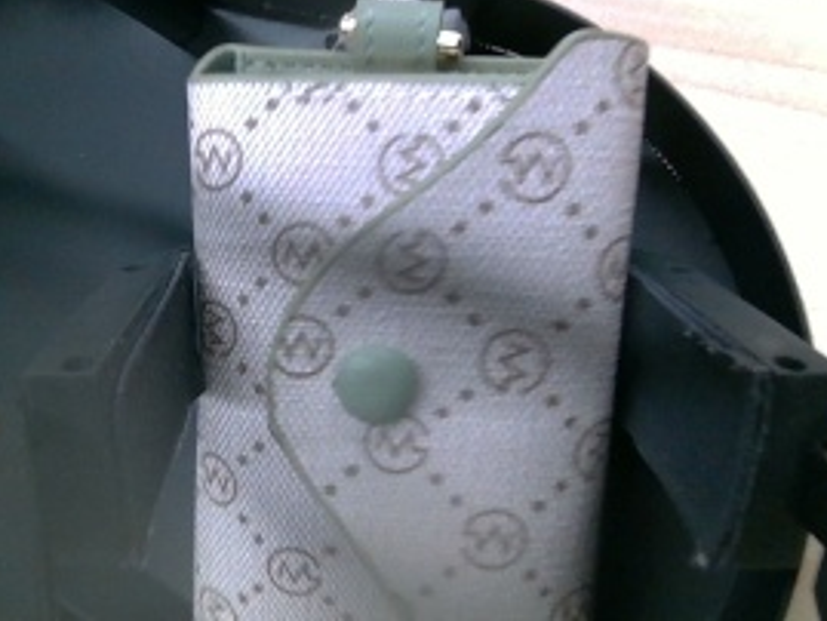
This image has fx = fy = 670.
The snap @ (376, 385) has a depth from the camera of 8.2 cm.
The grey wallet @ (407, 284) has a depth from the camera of 8.0 cm.
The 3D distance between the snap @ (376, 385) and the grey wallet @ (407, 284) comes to 1.3 cm.
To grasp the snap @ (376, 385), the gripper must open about 1.0 cm.
